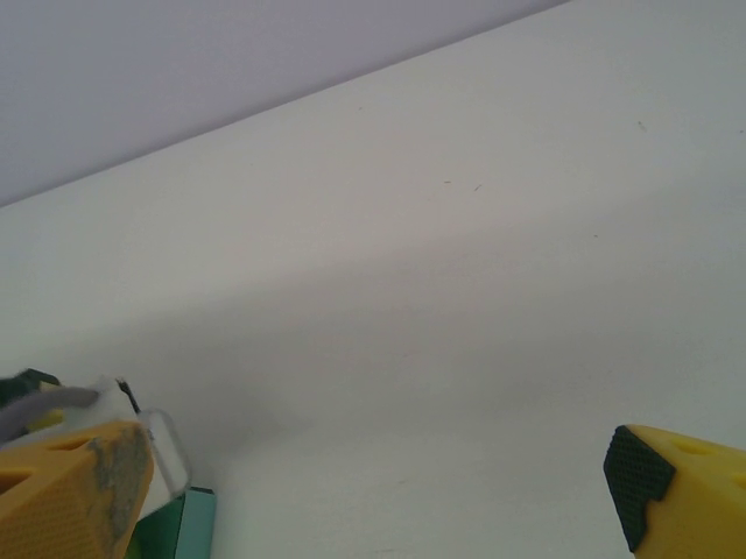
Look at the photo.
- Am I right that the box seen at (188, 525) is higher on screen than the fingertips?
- No.
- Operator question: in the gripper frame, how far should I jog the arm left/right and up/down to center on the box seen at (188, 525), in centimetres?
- Move the gripper 10.9 centimetres left and 16.8 centimetres down.
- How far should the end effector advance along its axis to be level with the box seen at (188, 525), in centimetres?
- It's 10.1 centimetres.
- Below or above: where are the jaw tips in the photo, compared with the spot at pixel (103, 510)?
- In the photo, the jaw tips are above the spot at pixel (103, 510).
